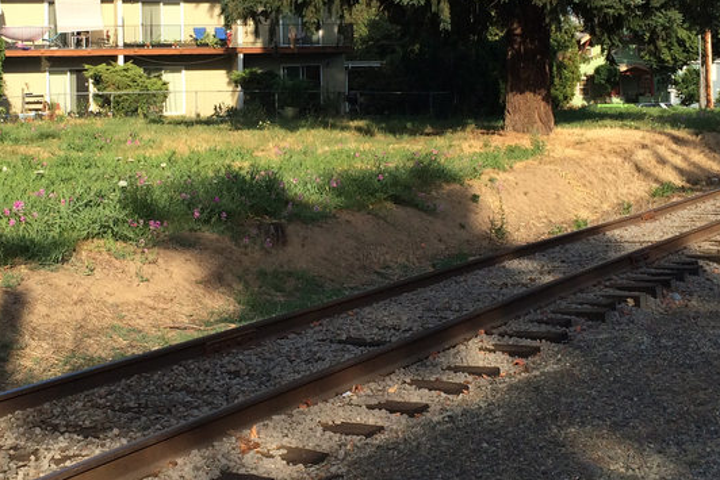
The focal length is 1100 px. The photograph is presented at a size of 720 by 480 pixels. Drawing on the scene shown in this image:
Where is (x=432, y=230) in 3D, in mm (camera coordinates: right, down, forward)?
(960, -136, 14974)

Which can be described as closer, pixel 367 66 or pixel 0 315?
pixel 0 315

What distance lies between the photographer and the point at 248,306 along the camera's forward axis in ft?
35.2

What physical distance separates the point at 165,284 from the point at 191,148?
34.7 feet

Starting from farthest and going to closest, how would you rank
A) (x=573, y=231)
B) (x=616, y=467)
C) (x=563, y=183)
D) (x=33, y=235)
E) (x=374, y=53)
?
(x=374, y=53) → (x=563, y=183) → (x=573, y=231) → (x=33, y=235) → (x=616, y=467)

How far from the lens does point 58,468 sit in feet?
18.8

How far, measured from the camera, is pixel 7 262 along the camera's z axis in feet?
33.9

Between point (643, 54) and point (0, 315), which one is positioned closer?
point (0, 315)

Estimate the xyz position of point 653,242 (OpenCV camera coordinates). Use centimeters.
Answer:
(365, 2, 1419)

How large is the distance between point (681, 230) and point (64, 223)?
845 cm

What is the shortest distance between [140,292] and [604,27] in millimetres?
15421

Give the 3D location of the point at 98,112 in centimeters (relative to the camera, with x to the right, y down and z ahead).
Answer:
(-965, -468, 3984)

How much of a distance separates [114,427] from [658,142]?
74.5 feet

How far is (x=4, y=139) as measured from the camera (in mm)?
24116

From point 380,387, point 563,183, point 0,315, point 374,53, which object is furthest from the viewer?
point 374,53

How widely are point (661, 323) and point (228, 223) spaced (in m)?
5.13

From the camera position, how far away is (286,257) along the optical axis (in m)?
12.4

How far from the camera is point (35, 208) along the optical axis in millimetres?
12138

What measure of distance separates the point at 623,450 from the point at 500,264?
271 inches

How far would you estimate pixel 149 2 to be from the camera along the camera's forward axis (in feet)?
155

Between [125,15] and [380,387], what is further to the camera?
[125,15]

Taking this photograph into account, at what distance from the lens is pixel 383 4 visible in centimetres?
2259

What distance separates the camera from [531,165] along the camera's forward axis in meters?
20.4
